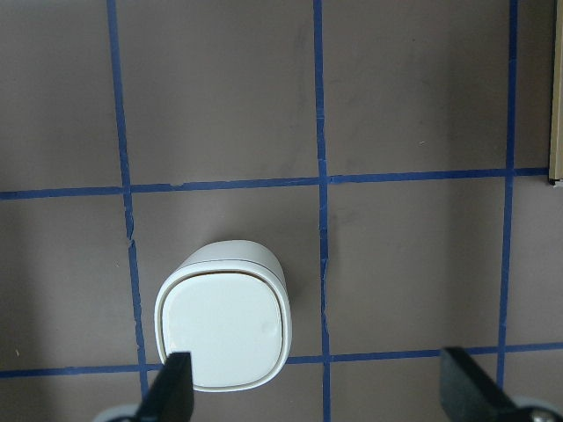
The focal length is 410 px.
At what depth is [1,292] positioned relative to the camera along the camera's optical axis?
518 millimetres

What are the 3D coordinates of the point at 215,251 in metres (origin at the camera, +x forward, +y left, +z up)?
(0.445, 0.078, -0.048)

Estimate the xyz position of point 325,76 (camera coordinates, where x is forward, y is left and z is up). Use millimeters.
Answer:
(487, -47, 158)

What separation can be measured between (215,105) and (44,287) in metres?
0.320

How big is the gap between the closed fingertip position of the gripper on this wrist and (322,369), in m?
0.417

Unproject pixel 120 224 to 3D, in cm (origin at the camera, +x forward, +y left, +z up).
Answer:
(50.8, 20.7, -2.0)

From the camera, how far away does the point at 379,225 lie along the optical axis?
517 millimetres

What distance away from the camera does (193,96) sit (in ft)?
1.594

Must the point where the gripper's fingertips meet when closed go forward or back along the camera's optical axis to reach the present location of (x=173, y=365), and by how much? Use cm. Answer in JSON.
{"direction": "back", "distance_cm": 2.7}

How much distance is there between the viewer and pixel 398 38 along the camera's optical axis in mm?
482

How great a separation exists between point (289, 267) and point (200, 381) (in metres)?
0.178

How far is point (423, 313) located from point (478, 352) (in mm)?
97

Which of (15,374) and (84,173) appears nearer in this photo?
(84,173)

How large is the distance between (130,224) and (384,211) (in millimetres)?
320

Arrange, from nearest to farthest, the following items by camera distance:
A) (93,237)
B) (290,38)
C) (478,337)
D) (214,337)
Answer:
(214,337), (290,38), (93,237), (478,337)

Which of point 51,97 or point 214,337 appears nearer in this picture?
point 214,337

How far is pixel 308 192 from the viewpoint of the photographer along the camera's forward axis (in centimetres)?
50.8

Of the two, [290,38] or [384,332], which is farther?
[384,332]

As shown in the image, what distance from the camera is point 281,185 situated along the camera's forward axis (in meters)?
0.506

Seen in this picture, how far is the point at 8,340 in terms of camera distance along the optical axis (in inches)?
20.82

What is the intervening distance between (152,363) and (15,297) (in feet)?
0.639

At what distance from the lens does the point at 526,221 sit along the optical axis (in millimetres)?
521

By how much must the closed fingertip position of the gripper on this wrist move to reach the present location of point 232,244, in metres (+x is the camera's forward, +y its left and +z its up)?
(0.320, 0.075, 0.017)

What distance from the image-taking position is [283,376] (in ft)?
1.787

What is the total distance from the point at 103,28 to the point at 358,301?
45.6 centimetres

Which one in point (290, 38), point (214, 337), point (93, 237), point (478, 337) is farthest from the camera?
point (478, 337)

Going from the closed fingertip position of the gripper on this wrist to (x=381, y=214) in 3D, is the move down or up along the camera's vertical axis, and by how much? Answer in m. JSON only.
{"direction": "up", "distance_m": 0.052}
